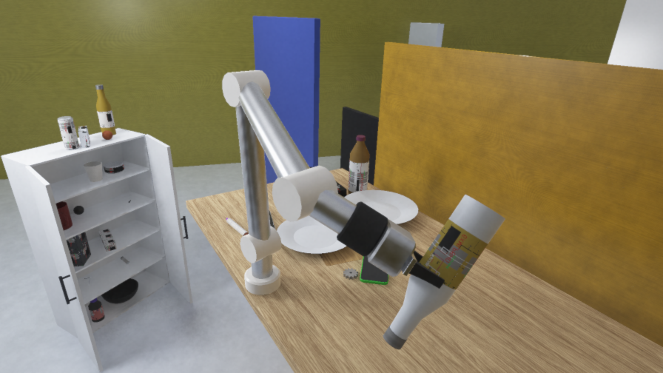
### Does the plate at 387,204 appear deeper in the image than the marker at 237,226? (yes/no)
Yes.

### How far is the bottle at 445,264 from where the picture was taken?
20.0in.

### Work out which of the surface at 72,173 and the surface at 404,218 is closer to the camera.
The surface at 404,218.

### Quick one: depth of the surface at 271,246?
33.5in.

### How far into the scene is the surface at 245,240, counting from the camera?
33.3in.

